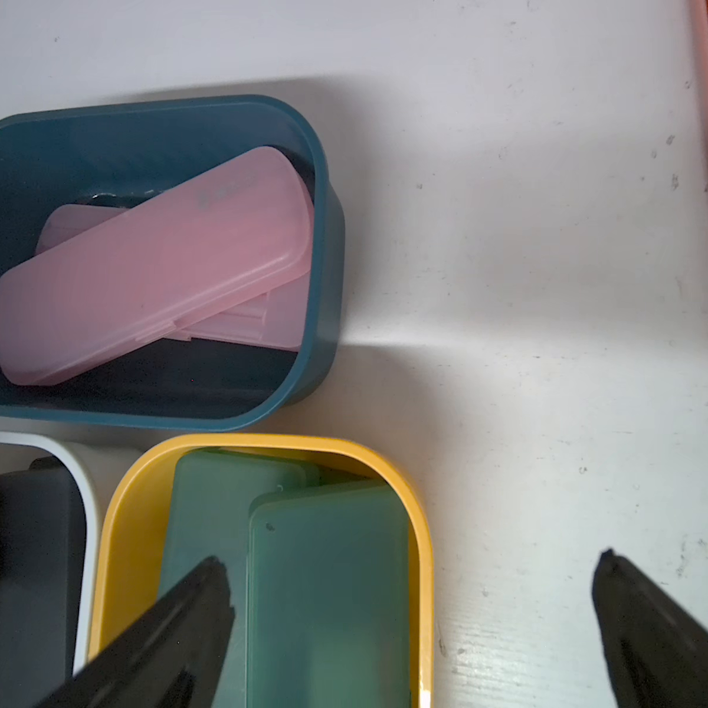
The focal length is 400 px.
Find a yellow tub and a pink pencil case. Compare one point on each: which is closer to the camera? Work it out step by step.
Yellow tub: at (131, 549), depth ≈ 20.0 cm
Pink pencil case: at (174, 261), depth ≈ 23.6 cm
Compare the depths: 20.0 < 23.6
Closer to the camera: yellow tub
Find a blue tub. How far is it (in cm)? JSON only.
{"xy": [104, 156], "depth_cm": 27.2}
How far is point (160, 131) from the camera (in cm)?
25.0
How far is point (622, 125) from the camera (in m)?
0.241
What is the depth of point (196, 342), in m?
0.268
